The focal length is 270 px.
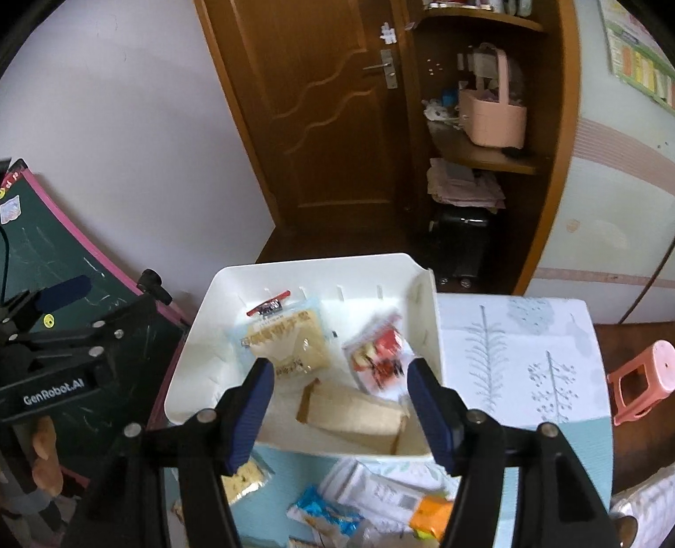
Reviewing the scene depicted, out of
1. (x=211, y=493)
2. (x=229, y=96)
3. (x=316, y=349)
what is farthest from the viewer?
(x=229, y=96)

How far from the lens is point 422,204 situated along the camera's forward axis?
1.32 metres

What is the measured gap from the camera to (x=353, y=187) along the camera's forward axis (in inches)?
54.56

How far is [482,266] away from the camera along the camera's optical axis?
42.07 inches

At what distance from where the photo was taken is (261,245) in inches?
60.13

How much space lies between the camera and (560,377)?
0.816 feet

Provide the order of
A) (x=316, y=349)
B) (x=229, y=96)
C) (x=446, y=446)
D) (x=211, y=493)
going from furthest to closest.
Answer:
1. (x=229, y=96)
2. (x=316, y=349)
3. (x=446, y=446)
4. (x=211, y=493)

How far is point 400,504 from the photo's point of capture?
0.611 ft

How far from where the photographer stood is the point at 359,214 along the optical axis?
1.50 m

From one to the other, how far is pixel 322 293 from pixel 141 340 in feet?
1.51

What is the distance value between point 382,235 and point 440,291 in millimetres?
497

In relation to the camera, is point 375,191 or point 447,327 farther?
point 375,191

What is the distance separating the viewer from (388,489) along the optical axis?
204 millimetres

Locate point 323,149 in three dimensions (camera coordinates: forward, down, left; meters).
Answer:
(1.252, -0.630, 0.071)

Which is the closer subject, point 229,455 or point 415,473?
point 229,455

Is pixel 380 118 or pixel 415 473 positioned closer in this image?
pixel 415 473

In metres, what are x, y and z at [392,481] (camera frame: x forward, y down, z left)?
(0.220, 0.221, -0.058)

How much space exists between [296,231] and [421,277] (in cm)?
141.8

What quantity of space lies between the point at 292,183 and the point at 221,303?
119.6 cm

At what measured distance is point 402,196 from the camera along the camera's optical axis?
1.36 metres

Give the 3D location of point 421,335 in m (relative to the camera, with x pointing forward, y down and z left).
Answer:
(0.315, 0.076, -0.104)

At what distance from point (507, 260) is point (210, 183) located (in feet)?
4.18

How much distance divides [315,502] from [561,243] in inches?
35.81
